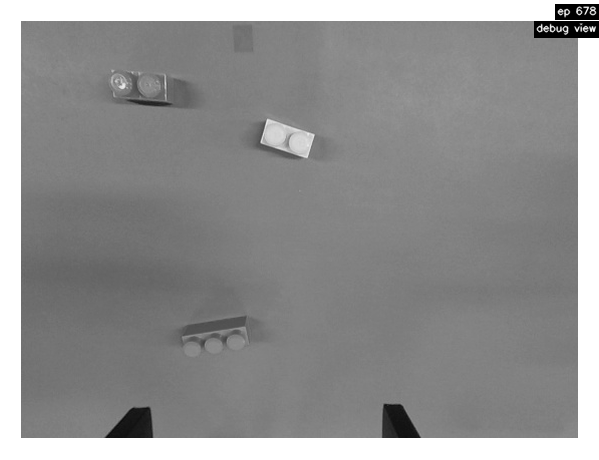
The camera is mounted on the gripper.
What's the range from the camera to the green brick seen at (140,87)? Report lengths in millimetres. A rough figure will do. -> 445 mm
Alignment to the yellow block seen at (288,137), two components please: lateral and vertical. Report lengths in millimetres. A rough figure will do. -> Right: 3 mm / up: 194 mm
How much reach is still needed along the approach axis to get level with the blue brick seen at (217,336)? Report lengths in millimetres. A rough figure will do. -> 401 mm
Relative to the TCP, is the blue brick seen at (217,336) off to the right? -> No
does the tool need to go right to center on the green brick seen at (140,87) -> No
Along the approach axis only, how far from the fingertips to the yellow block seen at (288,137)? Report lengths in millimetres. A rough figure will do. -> 339 mm
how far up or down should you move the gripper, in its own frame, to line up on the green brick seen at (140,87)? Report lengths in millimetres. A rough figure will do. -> Up: 242 mm
